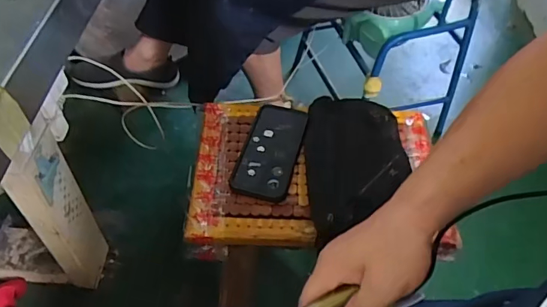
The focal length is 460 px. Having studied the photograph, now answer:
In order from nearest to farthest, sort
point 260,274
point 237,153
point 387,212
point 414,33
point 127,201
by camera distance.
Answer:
point 387,212
point 237,153
point 260,274
point 414,33
point 127,201

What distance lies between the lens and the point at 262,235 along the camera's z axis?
593 millimetres

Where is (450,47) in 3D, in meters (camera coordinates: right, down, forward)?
(0.656, -0.393, 1.701)

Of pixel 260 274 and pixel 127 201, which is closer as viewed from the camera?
pixel 260 274

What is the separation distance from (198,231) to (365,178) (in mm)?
223

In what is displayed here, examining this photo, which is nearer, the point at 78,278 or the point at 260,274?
the point at 260,274

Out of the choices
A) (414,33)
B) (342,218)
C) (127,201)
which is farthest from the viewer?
(127,201)

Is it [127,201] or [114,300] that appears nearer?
[114,300]

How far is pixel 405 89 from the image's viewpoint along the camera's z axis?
1610 millimetres

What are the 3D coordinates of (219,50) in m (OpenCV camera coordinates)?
(-0.115, -0.219, 0.974)

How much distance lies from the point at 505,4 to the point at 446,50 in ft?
2.878

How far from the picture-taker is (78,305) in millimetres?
977

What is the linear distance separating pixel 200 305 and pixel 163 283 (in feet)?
0.333

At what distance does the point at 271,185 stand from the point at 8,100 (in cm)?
33.2

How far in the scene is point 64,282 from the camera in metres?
0.951

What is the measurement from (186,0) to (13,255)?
0.631m

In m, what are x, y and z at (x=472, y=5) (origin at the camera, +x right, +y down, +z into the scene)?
(0.473, -0.352, 1.092)

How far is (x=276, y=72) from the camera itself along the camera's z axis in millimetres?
1119

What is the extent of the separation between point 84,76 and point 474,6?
3.350 feet

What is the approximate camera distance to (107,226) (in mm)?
1102

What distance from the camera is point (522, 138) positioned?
0.363 m

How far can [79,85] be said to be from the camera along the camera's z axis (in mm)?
1272

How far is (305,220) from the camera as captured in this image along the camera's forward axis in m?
0.604
